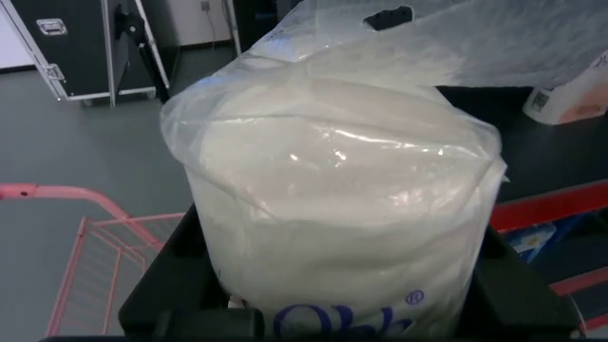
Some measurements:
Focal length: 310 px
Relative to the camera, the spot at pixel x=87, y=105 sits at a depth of 2425 millimeters.
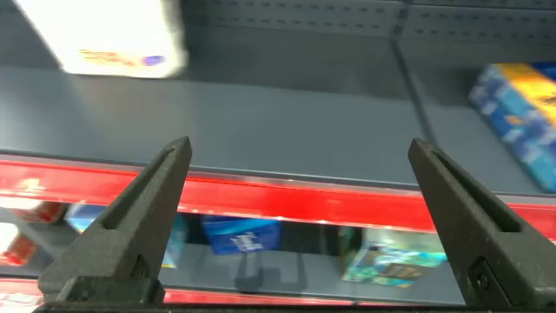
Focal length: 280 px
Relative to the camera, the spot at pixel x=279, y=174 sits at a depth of 280 millimeters.
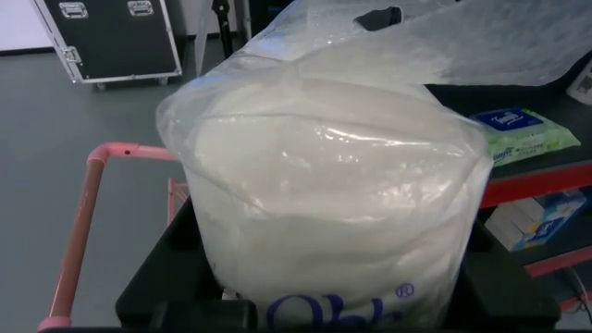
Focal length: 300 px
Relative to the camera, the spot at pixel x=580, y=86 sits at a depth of 662 millimeters.
